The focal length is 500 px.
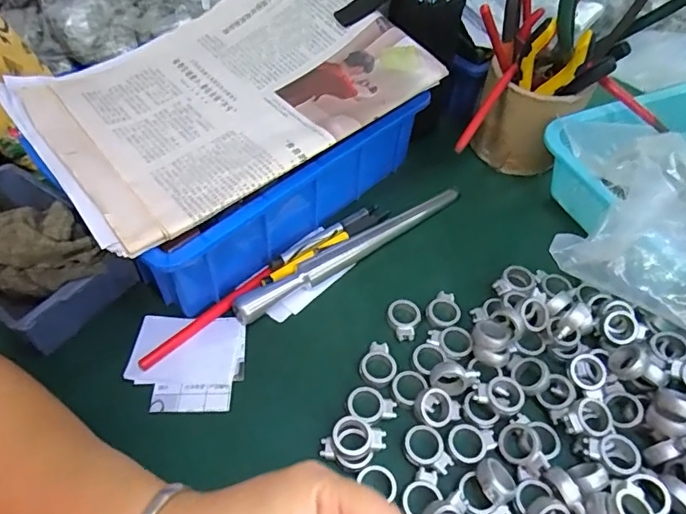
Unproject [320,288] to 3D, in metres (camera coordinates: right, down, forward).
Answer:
(-0.019, 0.026, 0.418)

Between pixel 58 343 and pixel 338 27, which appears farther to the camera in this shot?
pixel 338 27

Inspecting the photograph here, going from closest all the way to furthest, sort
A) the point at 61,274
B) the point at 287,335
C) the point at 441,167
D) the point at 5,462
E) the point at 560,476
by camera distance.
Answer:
the point at 5,462 < the point at 560,476 < the point at 61,274 < the point at 287,335 < the point at 441,167

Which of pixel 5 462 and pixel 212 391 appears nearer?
pixel 5 462

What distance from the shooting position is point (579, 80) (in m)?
0.44

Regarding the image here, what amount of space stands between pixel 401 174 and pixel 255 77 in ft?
0.56

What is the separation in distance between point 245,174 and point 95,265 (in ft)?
0.40

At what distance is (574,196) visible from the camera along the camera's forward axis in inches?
18.55

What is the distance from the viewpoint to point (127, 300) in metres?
0.40

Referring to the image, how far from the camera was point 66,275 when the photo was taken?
1.134 ft

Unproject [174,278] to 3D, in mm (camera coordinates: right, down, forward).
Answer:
(-133, 17, 396)

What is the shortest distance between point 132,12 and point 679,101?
1986mm

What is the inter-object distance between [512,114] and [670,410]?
11.00 inches

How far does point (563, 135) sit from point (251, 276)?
0.30 metres

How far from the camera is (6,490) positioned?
0.23m

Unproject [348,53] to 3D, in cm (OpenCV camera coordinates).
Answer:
(0.4, -17.0, 41.9)

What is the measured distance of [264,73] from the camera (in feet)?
1.38

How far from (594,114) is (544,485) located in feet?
1.07

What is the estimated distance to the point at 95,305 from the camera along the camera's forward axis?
387mm

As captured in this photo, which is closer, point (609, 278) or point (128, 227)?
point (128, 227)

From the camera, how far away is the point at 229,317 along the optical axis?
15.60 inches

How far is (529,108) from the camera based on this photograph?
0.46 metres

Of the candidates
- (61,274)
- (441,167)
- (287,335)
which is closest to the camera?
(61,274)
